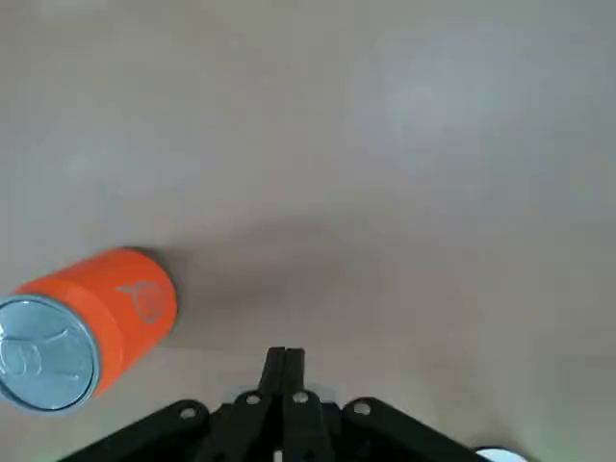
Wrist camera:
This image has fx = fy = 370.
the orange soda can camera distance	17.6 in
